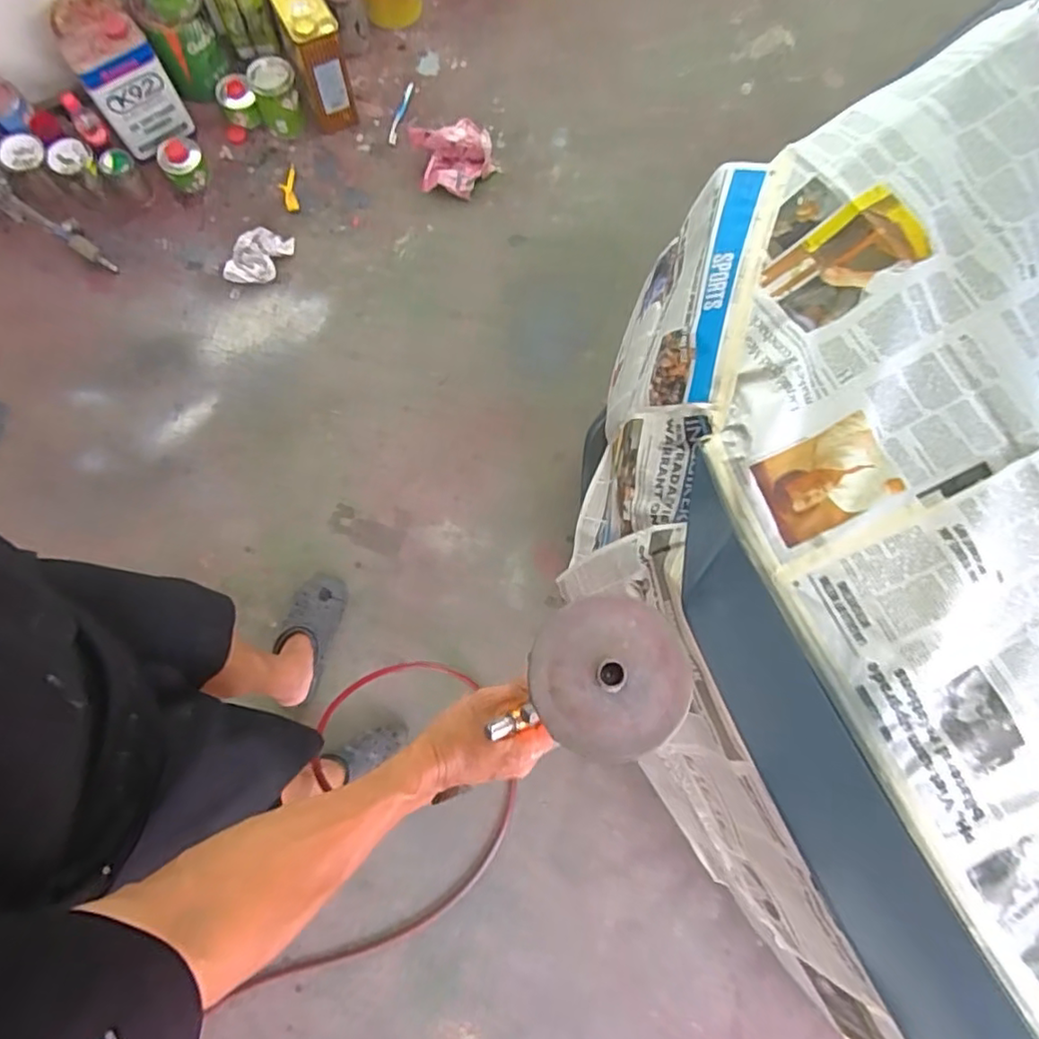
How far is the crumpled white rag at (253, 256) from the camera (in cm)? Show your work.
Edge pixels: (230, 256), (293, 255)
True span ≈ 15.3 cm
Span in pixels = √((293 − 230)² + (256 − 255)²) = 63 px
Focal length ≈ 610 px
Distance = focal length × true span / span in pixels = 610 × 15.3 / 63 = 148.1 cm
